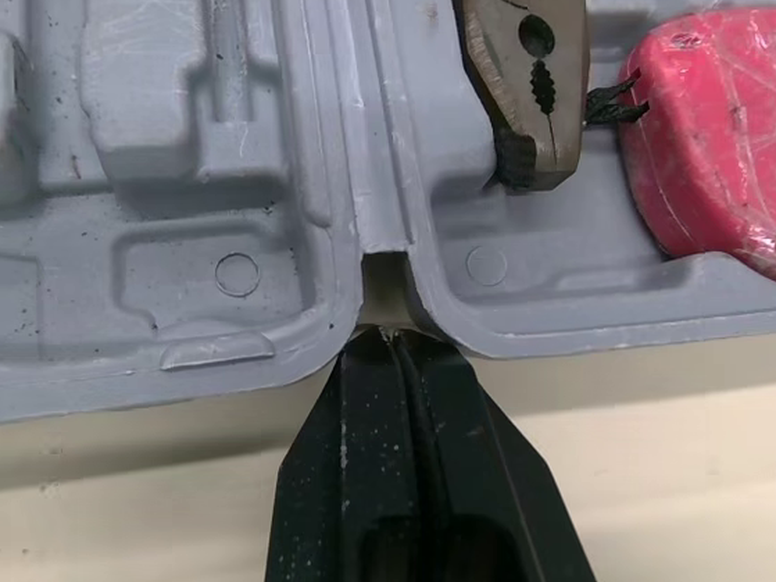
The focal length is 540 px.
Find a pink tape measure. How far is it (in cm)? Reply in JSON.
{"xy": [718, 111], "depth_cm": 9.6}
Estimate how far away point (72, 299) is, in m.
0.095
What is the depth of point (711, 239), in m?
0.095
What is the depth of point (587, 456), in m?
0.103
